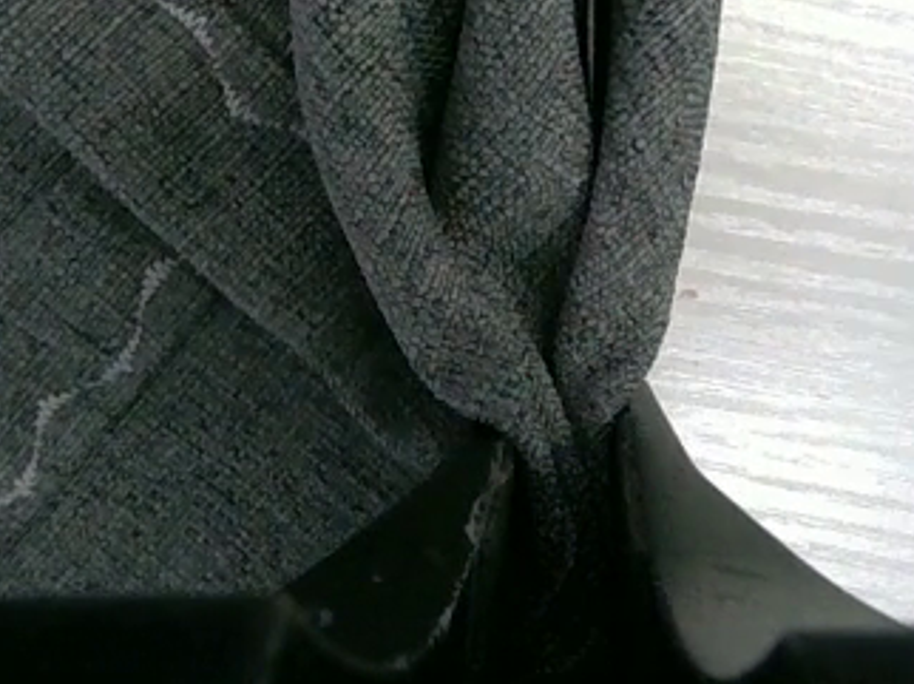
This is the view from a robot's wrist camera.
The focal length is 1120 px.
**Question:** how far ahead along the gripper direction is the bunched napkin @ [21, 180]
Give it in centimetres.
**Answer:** 2

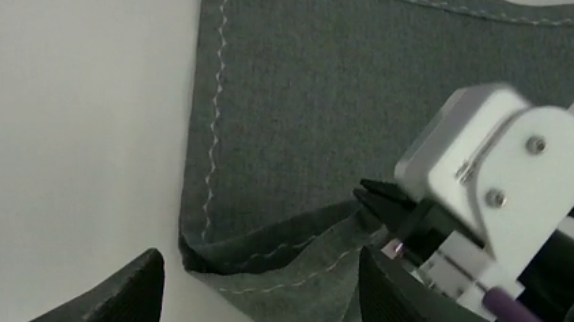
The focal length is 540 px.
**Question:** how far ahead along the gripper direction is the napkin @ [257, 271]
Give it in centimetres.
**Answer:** 13

